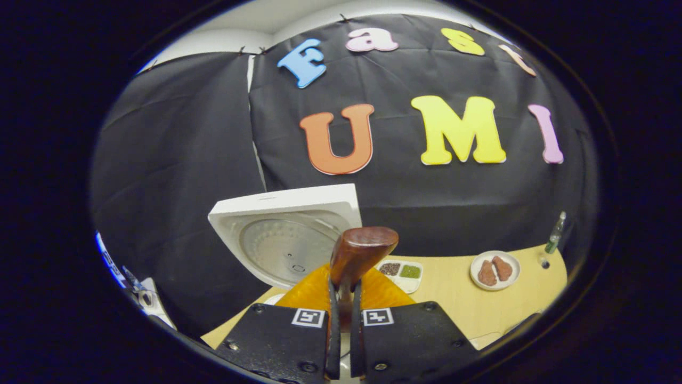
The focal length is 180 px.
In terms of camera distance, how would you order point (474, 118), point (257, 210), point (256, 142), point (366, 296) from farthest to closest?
point (256, 142)
point (474, 118)
point (257, 210)
point (366, 296)

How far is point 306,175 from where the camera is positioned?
0.717m

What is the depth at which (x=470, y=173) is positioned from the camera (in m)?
0.508

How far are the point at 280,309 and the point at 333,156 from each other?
0.644 metres

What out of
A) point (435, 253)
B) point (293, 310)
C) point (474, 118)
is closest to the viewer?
point (293, 310)

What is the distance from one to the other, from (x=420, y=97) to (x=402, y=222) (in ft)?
1.866

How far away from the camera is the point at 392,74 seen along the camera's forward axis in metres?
0.513

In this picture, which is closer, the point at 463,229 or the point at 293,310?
the point at 293,310

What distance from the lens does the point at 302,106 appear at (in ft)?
2.062

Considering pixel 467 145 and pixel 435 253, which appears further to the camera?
pixel 435 253

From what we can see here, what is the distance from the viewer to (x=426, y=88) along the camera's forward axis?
0.493m

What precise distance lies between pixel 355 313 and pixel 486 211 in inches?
27.57

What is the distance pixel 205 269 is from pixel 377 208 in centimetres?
107.5

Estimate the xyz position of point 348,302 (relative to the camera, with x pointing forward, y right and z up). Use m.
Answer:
(0.085, 0.004, -0.074)

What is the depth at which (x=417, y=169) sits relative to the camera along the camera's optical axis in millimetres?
589

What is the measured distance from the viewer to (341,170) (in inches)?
26.37

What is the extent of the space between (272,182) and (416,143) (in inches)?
26.83

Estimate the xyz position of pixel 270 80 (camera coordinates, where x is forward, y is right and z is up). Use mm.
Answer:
(582, -337, 616)

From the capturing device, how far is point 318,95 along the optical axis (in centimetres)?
59.9

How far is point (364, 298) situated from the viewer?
0.279 feet

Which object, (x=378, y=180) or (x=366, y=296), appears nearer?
(x=366, y=296)

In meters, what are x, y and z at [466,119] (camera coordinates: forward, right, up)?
(0.468, 0.478, 0.329)
